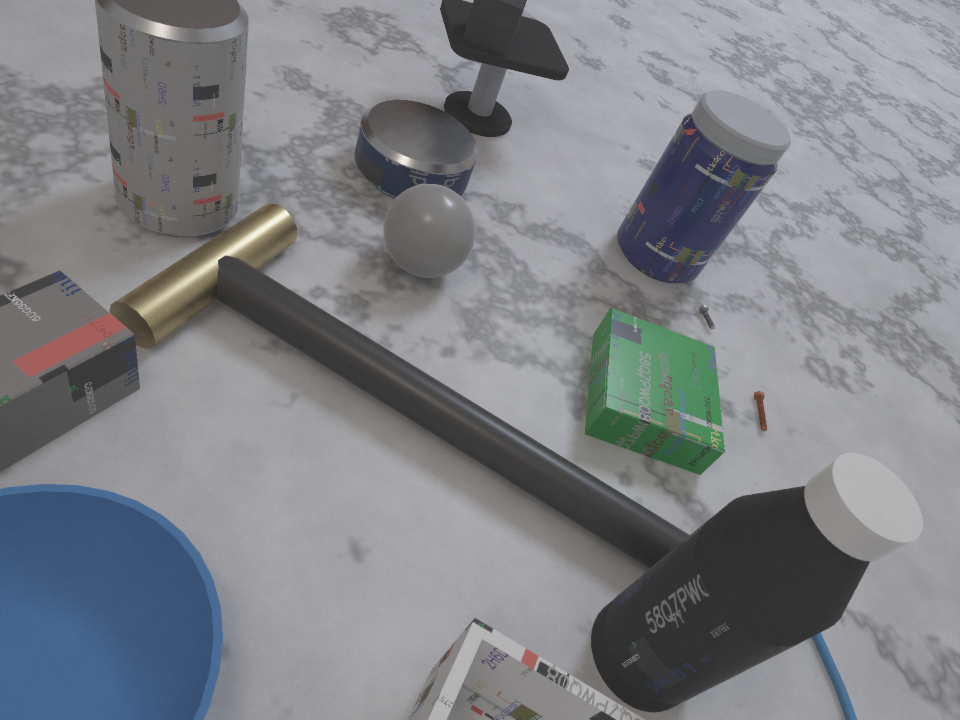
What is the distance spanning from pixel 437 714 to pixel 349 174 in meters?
0.364

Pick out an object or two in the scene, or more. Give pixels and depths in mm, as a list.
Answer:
- can [413,148]: 452 mm
- jar [702,186]: 440 mm

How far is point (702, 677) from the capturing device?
254mm

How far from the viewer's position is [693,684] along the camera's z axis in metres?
0.260

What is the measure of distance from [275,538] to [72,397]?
10.2 cm

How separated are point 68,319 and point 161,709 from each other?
6.25 inches

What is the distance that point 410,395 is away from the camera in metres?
0.333

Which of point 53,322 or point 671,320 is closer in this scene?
point 53,322

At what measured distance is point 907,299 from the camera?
0.610 m

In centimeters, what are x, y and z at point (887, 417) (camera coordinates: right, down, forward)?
(29.5, 4.2, 48.3)

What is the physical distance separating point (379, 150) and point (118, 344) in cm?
22.8

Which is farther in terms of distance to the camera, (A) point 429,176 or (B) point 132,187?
(A) point 429,176

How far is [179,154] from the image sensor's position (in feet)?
1.109

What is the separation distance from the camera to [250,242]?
362mm

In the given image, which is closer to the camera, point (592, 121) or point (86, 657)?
point (86, 657)

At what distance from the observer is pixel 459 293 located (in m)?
0.425

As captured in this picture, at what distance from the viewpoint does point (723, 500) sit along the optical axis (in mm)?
382

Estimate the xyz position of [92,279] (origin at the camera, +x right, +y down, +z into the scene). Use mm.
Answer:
(-200, -42, 345)
